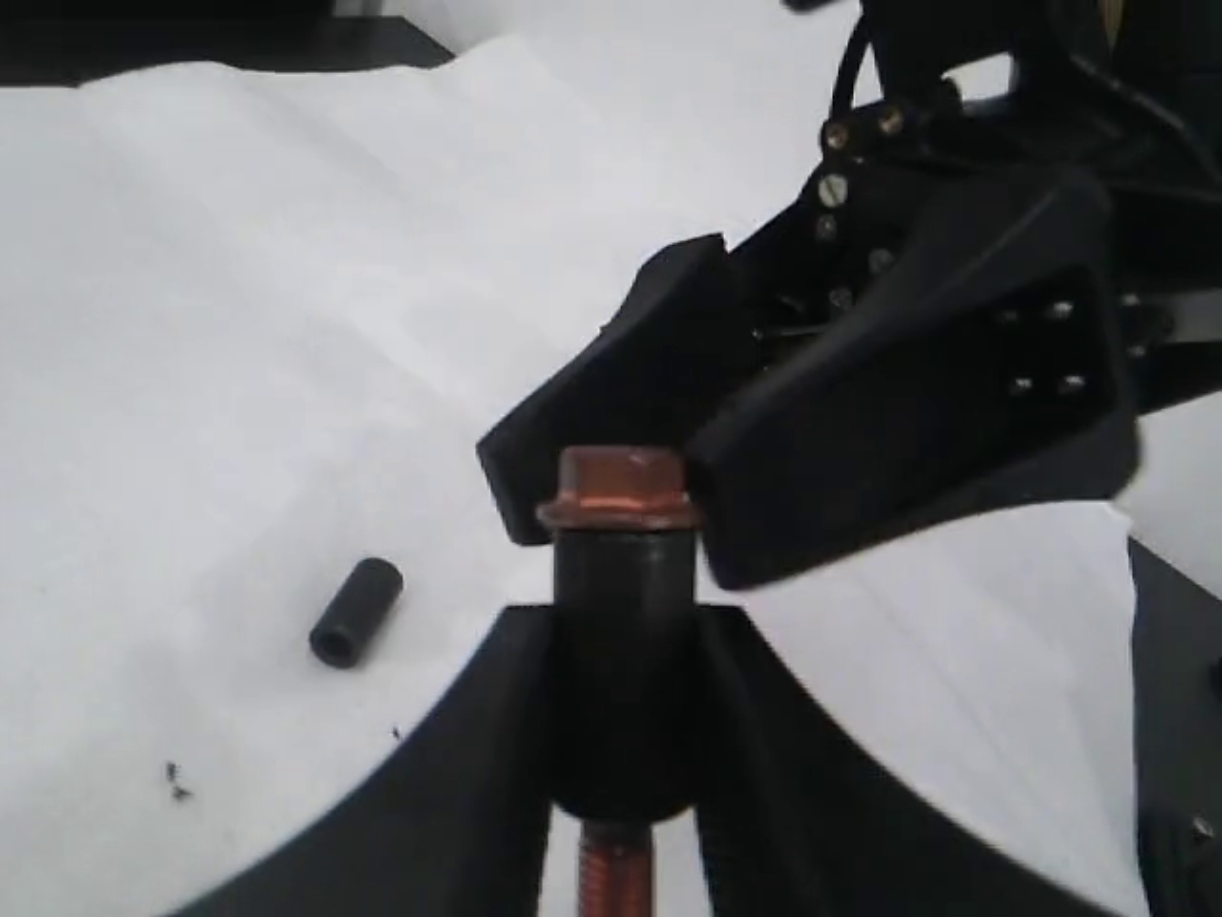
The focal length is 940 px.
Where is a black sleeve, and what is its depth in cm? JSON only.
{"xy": [615, 652], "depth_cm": 10.6}
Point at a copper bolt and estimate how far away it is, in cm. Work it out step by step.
Position in the image: (615, 490)
Edges: (617, 529), (619, 445)
Size in the image = √((619 − 617)² + (529 − 445)²) = 84 px
Real size ≈ 1.0 cm
Distance = focal length × real size ÷ size in the image = 940 × 1.0 ÷ 84 = 11.2 cm
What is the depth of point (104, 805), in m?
0.234
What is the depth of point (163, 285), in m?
0.382
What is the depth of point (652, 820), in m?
0.107
